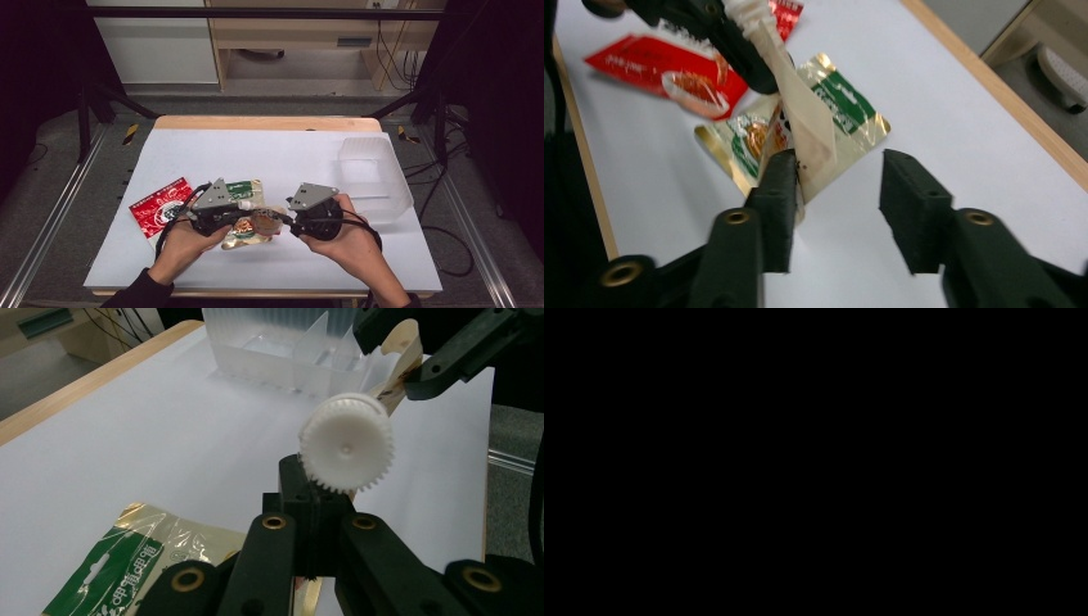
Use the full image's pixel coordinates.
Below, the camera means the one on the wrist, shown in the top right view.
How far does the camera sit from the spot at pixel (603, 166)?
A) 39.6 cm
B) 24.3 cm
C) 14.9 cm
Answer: B
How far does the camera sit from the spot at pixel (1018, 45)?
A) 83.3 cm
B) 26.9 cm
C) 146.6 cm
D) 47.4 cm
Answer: C
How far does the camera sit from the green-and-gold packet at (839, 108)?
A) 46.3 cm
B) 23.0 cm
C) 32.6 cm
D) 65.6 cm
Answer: C
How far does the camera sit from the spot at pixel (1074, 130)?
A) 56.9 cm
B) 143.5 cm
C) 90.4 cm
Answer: B
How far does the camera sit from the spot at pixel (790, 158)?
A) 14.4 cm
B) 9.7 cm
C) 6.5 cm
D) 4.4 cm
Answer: B
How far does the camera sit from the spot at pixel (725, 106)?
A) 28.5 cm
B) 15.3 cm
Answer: A
